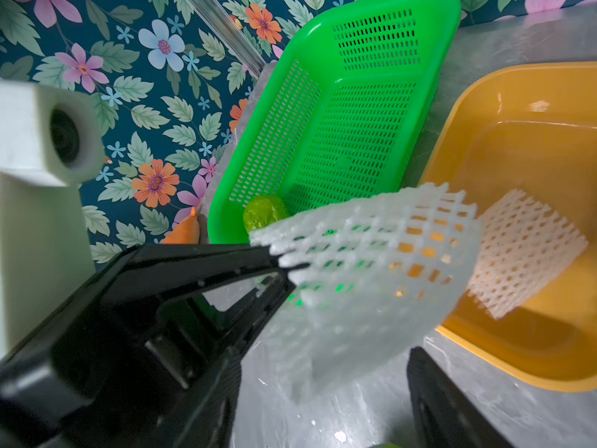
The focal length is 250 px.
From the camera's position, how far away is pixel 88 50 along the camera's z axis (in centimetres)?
47.6

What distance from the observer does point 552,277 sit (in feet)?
0.648

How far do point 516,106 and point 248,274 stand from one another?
1.045ft

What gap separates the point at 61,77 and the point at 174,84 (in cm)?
18.6

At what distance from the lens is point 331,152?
1.346 ft

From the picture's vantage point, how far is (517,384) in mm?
207

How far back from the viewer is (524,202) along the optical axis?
216 millimetres

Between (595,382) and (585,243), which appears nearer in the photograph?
(595,382)

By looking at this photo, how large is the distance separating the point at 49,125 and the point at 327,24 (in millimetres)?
406

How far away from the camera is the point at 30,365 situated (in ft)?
0.245

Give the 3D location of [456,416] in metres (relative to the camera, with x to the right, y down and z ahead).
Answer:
(0.040, 0.045, 0.062)

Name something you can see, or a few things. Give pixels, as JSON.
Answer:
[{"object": "net", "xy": [365, 251]}]

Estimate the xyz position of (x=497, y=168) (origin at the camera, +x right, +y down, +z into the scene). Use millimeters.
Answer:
(220, -57, 260)

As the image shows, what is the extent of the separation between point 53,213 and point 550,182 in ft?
1.203

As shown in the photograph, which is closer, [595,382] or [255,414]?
[595,382]

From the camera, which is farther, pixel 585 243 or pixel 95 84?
pixel 95 84

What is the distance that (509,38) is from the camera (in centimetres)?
30.4

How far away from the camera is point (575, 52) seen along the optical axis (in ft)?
0.839
